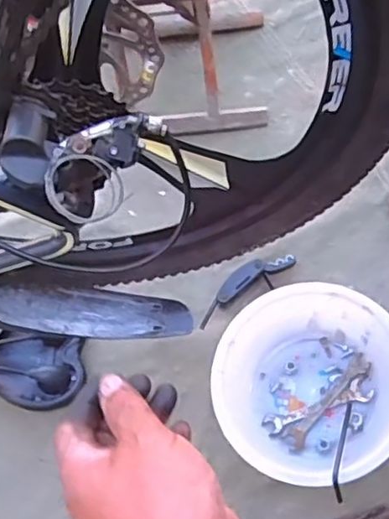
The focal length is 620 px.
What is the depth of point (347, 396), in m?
0.824
